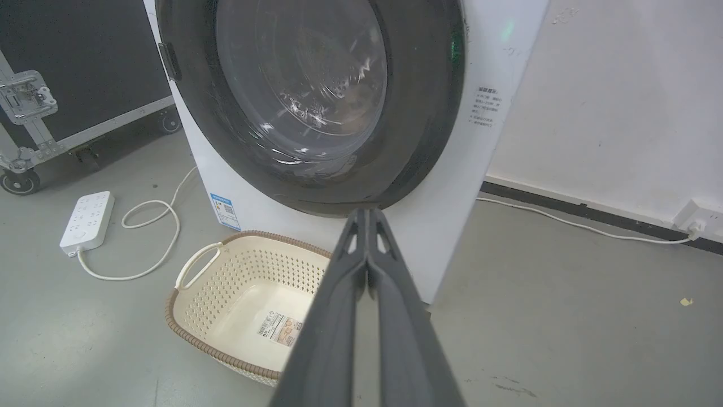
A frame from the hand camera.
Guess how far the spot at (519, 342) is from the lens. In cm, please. 59.0 centimetres
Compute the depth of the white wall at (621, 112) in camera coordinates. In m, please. 0.707 metres
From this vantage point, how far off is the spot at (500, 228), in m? 0.865 metres
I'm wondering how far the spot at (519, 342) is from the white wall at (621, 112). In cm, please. 66.0 centimetres
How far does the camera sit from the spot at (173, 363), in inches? 20.7 inches
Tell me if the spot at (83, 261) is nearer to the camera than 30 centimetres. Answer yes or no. no
